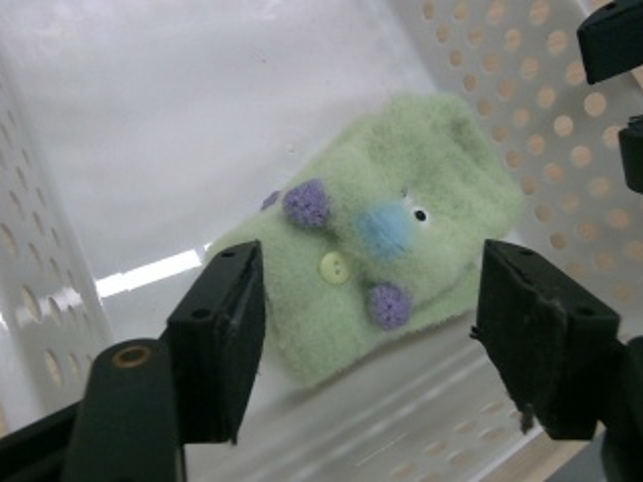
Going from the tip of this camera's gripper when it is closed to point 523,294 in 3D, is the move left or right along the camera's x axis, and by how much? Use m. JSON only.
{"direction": "right", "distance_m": 0.021}

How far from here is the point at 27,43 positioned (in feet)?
0.603

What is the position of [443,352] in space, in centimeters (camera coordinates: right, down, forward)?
(5.4, 5.0, 19.2)

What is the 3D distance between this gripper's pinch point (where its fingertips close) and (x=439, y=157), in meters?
0.068

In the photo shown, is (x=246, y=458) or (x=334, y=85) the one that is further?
(x=334, y=85)

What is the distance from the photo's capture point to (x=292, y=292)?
0.140m

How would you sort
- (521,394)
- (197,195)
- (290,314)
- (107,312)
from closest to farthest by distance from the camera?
(521,394), (290,314), (107,312), (197,195)

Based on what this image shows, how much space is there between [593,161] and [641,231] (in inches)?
1.32

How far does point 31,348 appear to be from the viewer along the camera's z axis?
0.093m

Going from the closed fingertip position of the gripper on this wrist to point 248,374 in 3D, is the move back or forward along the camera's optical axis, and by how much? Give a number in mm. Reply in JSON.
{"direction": "back", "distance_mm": 27}

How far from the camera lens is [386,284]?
0.145 meters

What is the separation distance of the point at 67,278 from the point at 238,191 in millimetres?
74

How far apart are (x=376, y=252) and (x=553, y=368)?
0.080 metres

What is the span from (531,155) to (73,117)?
200mm

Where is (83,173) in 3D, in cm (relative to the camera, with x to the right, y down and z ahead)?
(-9.3, -2.7, 17.4)

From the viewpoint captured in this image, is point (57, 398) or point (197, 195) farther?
point (197, 195)

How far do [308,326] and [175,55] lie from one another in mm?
143

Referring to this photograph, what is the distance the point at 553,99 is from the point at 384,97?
0.082 meters

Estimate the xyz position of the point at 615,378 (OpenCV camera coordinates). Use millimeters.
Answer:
(45, 21, 65)

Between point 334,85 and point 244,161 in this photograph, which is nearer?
point 244,161

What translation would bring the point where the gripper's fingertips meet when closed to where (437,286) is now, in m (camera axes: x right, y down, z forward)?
(0.026, 0.009, 0.039)

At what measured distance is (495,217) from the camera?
0.164 metres

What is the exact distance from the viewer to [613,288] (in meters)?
0.185

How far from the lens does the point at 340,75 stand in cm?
22.3

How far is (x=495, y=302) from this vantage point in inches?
3.47

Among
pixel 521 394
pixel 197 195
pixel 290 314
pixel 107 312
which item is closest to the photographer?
pixel 521 394

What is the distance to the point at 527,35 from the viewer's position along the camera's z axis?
181mm
